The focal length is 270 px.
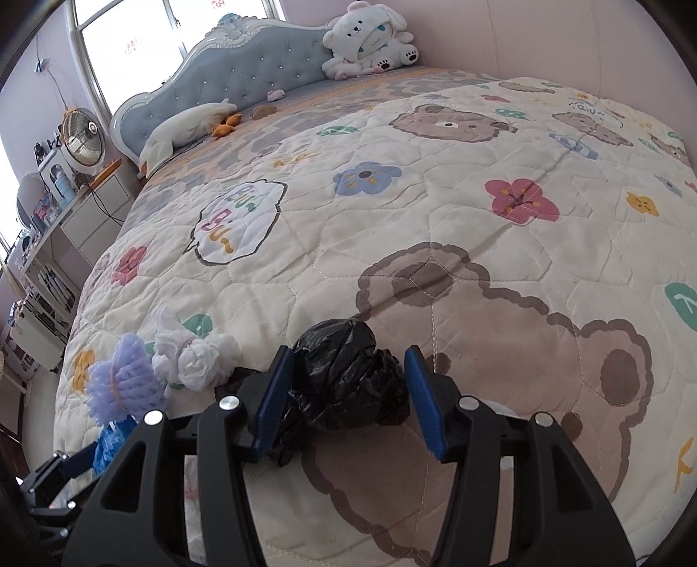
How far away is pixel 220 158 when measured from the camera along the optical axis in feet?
2.168

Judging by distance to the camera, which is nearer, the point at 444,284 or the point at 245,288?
the point at 444,284

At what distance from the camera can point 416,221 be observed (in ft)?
0.746

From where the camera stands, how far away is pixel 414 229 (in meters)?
0.221

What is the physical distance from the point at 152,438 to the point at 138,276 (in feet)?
1.085

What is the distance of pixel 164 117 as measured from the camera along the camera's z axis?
115.7cm

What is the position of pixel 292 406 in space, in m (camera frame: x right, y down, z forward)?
(-0.029, 0.061, 0.120)

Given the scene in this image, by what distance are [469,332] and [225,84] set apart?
193.4 cm

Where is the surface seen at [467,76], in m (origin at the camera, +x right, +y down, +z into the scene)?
(0.579, -1.019, 0.931)

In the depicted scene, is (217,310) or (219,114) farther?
(219,114)

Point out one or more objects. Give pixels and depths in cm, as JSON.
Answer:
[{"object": "black plastic bag", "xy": [343, 380], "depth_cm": 11.1}]

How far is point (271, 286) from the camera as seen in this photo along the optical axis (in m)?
0.215

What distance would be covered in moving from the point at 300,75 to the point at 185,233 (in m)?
1.765

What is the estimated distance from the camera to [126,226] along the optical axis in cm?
52.8

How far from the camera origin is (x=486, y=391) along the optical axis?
121 mm

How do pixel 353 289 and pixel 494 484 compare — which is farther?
pixel 353 289

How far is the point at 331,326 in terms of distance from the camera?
0.133 meters

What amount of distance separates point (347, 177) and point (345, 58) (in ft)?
5.705
